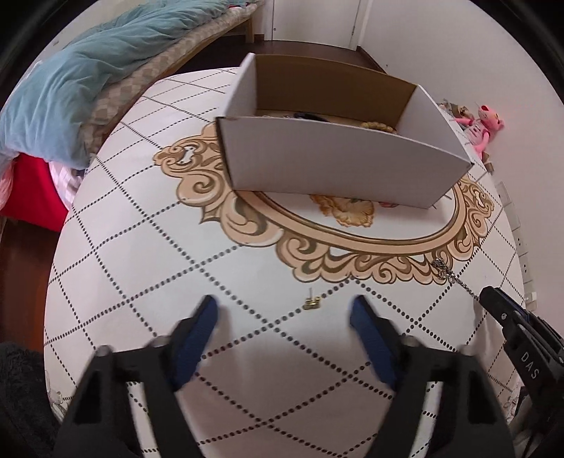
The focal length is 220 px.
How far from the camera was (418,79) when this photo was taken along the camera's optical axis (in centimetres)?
81.0

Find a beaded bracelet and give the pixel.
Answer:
(379,126)

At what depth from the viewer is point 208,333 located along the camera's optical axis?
3.92 inches

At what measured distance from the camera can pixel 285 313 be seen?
0.133 m

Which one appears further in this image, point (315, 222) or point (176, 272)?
point (315, 222)

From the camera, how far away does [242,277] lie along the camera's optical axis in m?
0.141

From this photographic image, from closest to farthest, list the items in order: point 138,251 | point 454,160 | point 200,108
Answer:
point 454,160
point 138,251
point 200,108

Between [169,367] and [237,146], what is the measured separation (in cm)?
12.1

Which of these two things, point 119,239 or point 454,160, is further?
point 119,239

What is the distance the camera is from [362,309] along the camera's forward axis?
0.102 m

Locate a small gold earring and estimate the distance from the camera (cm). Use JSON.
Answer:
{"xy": [312, 302], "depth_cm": 13.7}

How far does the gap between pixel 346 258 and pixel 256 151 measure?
9.5 cm

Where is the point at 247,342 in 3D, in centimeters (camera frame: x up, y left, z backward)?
(-6.4, 2.3, -12.4)

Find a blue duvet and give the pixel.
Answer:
(60, 88)

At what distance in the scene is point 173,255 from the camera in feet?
0.470

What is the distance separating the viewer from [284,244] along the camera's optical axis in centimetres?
15.2

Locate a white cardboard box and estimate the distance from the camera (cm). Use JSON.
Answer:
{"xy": [338, 166], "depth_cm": 13.5}

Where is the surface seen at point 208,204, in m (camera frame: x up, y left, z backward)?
(0.027, 0.059, -0.161)

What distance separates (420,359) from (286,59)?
24.2cm

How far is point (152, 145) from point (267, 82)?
0.139m

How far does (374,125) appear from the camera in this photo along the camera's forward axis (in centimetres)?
20.6
